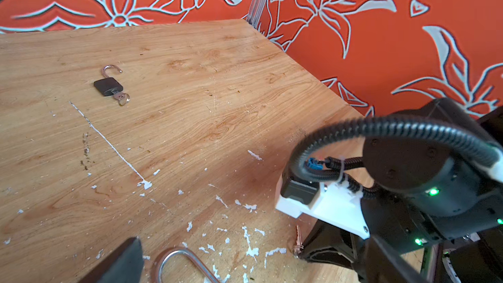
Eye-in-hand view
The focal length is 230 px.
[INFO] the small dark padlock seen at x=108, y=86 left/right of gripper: Left.
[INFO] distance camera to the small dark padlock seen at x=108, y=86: 0.374 meters.
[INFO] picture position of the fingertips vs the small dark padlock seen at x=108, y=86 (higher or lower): Lower.
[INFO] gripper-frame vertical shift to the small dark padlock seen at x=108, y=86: 0.037 meters down.
